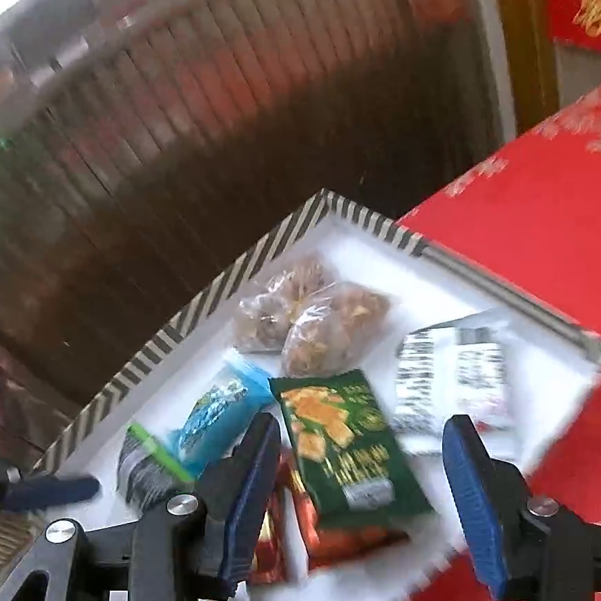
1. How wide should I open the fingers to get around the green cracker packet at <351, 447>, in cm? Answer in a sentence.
The green cracker packet at <351, 447> is approximately 4.8 cm in width.
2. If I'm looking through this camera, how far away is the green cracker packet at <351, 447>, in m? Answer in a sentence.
The camera sees the green cracker packet at <351, 447> at a depth of 0.187 m.
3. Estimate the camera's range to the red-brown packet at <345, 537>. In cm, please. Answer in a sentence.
The red-brown packet at <345, 537> sits 17.0 cm from the camera.
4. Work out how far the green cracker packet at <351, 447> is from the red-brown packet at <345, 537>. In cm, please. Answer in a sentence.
The direct distance between the green cracker packet at <351, 447> and the red-brown packet at <345, 537> works out to 4.1 cm.
